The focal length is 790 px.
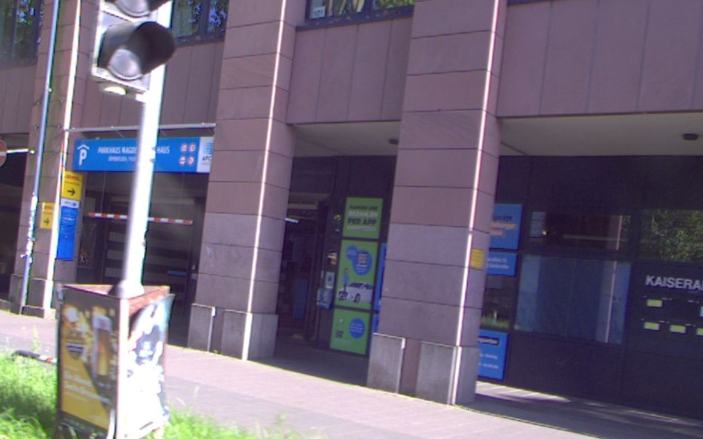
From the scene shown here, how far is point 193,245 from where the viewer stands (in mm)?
19989

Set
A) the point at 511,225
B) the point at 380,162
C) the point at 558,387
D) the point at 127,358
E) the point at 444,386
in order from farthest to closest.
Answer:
the point at 380,162 > the point at 511,225 > the point at 558,387 > the point at 444,386 > the point at 127,358

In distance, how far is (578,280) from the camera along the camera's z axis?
1260 centimetres

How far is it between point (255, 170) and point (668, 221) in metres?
6.42

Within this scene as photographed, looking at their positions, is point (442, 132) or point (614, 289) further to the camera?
point (614, 289)

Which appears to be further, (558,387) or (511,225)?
(511,225)

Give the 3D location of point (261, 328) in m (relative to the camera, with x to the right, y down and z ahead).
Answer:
(-1.46, 1.71, 12.69)

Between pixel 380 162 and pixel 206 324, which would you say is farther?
pixel 380 162

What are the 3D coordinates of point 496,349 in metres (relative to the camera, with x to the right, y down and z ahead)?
(2.44, 2.10, 13.21)

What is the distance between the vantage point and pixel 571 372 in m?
12.4

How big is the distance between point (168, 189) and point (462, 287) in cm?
1020

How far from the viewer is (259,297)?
1270 centimetres

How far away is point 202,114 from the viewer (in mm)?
14302

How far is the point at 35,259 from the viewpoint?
16230mm

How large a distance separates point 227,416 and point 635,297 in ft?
22.6

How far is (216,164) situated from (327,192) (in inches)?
119

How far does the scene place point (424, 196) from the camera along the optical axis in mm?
10883

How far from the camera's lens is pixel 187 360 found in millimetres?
11963

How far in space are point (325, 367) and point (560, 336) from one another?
150 inches

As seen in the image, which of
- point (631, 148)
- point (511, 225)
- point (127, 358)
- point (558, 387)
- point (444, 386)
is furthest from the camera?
point (511, 225)

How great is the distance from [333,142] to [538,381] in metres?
5.29

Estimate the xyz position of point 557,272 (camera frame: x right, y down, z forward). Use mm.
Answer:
(3328, 839, 12813)

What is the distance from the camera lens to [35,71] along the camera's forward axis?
58.1ft
